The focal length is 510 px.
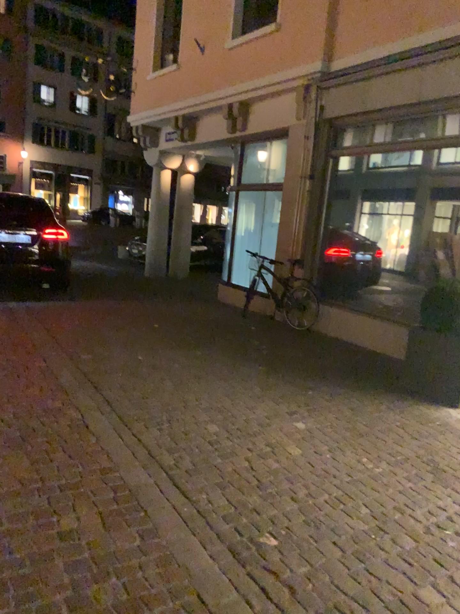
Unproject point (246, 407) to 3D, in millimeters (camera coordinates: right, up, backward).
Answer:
(139, -846, -3988)

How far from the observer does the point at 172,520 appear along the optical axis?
2.46 meters

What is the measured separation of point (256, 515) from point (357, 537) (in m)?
0.49

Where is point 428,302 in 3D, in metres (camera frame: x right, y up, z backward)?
(1.80, -0.02, -4.57)

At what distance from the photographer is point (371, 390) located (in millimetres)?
4578

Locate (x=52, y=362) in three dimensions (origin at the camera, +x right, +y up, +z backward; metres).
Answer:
(-1.66, -0.58, -4.77)

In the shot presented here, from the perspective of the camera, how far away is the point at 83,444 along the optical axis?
3170mm

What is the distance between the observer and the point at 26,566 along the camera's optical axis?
2.03 meters

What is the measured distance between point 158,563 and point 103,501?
55cm

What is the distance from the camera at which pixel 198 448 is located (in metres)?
3.25

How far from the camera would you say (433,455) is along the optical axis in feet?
11.0

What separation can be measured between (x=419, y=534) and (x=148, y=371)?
284 cm

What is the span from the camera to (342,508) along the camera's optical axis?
266 cm

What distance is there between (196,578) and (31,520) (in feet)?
2.72

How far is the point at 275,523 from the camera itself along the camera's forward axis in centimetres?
250

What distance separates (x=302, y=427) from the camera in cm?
368

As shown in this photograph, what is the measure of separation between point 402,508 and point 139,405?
2.04 meters
